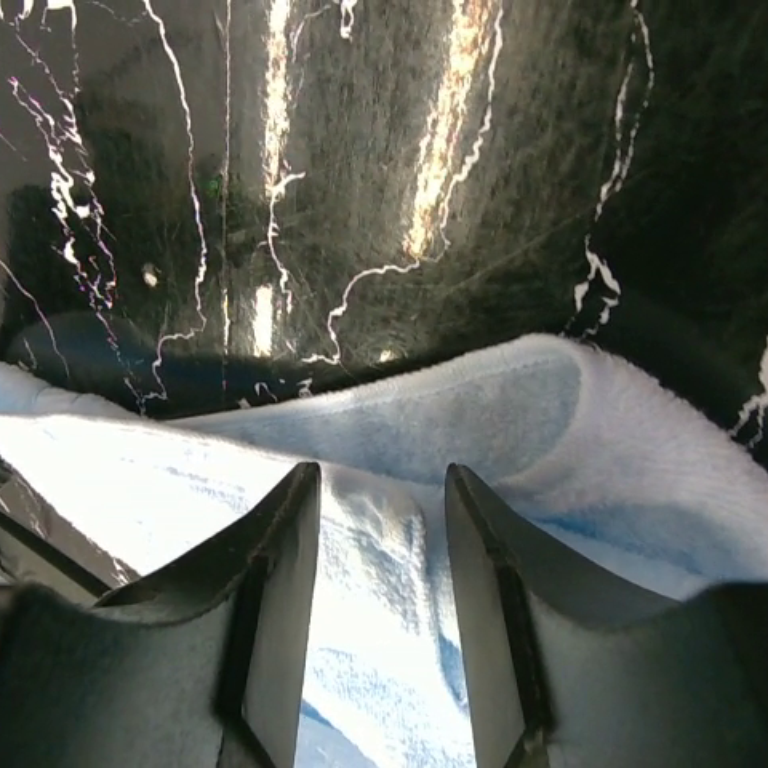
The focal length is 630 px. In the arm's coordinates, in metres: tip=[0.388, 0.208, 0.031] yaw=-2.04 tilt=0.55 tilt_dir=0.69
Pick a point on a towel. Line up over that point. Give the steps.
Towel: pixel (586, 447)
Going straight down, the gripper lands at: (403, 444)
Gap right in the image ≈ 0.042 m
Gap up in the image ≈ 0.020 m
Image right, in the arm's axes = (cos(yaw), sin(yaw)) = (cos(-2.04), sin(-2.04)) = (-0.452, -0.892)
Image up, in the arm's axes = (-sin(yaw), cos(yaw)) = (0.892, -0.452)
Move = gap right * image right + gap up * image up = 0.042 * (-0.452, -0.892) + 0.020 * (0.892, -0.452) = (-0.001, -0.047) m
Target = tip + move = (0.388, 0.208) + (-0.001, -0.047) = (0.387, 0.161) m
Length of the move = sqrt((-0.001)^2 + (-0.047)^2) = 0.047 m
Already lined up (within 0.02 m)? 0.047 >= 0.02, so no
